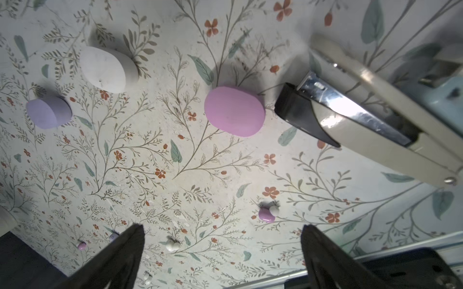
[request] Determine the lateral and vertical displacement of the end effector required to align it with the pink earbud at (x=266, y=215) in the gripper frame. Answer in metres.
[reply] right 0.052 m, then down 0.085 m
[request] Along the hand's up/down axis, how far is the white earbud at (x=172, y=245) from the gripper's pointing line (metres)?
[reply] down 0.213 m
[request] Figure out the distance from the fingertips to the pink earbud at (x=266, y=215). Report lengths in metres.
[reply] 0.131 m
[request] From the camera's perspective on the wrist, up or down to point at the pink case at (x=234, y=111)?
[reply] up
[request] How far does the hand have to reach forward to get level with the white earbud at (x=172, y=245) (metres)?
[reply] 0.129 m
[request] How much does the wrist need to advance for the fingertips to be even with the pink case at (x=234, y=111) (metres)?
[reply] 0.086 m
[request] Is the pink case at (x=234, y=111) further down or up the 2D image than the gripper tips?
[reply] up
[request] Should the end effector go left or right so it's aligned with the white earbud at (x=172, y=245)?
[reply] left
